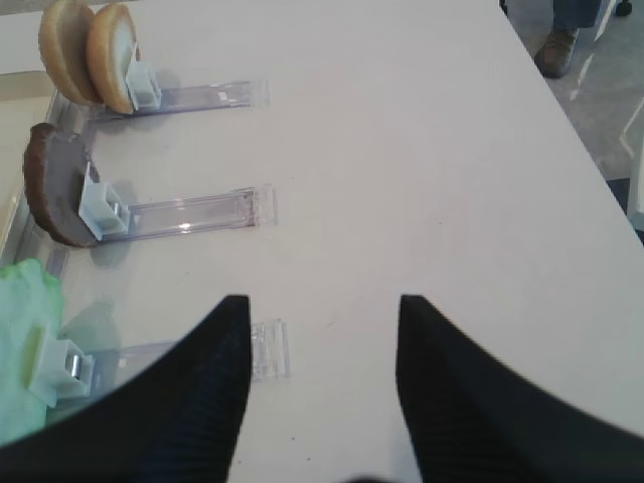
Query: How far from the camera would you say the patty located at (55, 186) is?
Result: About 33.2 cm
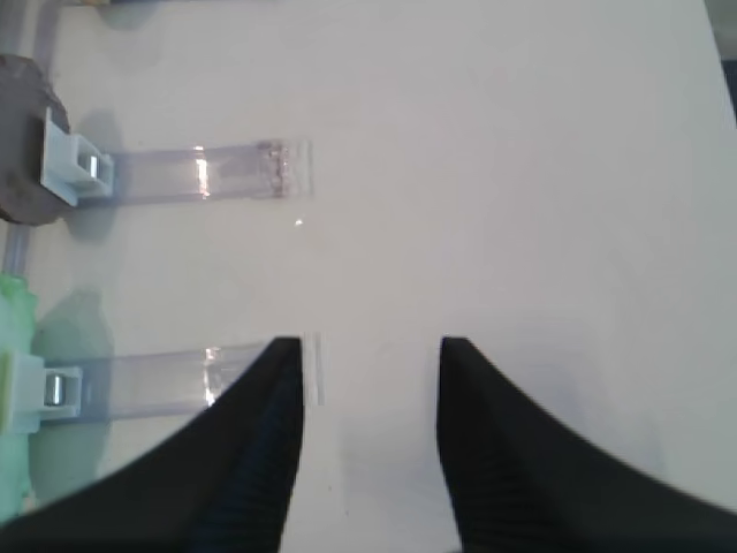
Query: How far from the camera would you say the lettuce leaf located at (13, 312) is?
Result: About 27.4 cm
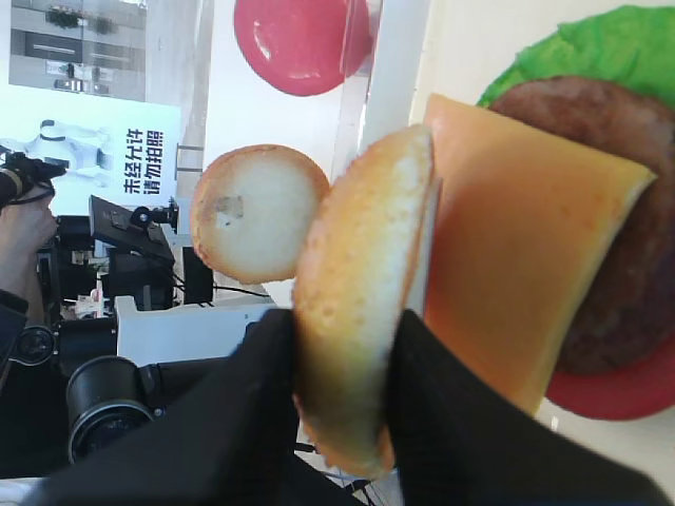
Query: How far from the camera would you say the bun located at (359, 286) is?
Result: About 10.1 cm
